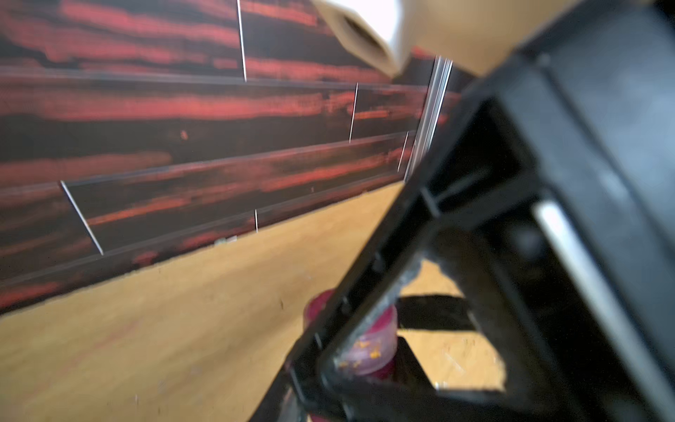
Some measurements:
Distance (the surface at (x=149, y=267), the surface at (x=406, y=89))	0.621 m.
viewer distance to the surface at (x=240, y=330)	0.307 m.
the surface at (x=105, y=408) distance from lens	0.229 m.
the surface at (x=149, y=267) or the surface at (x=335, y=100) farther away	The surface at (x=335, y=100).
which farther the surface at (x=292, y=183) vs the surface at (x=406, y=89)	The surface at (x=406, y=89).
depth reading for the surface at (x=96, y=332)	0.285 m.
